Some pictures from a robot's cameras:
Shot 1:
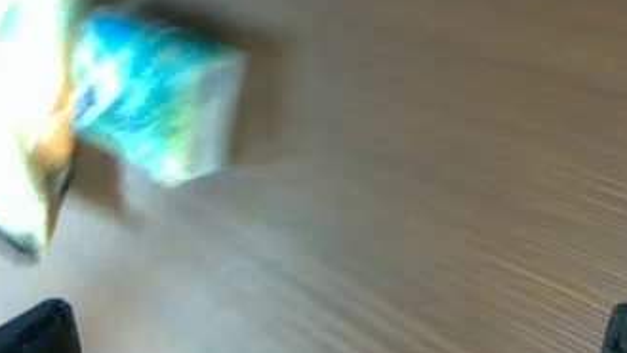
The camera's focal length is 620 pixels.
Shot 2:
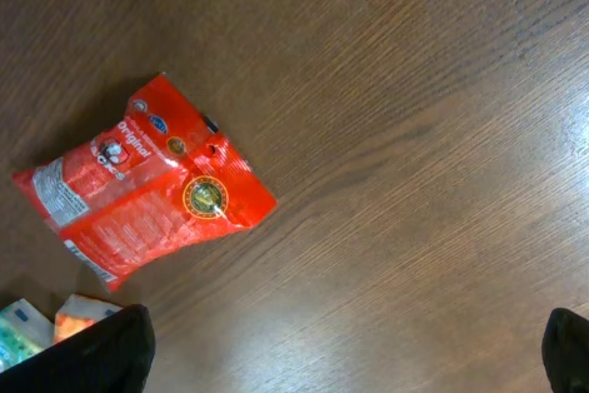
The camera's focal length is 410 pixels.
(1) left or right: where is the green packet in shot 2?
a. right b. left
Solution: b
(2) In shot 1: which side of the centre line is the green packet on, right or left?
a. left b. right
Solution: a
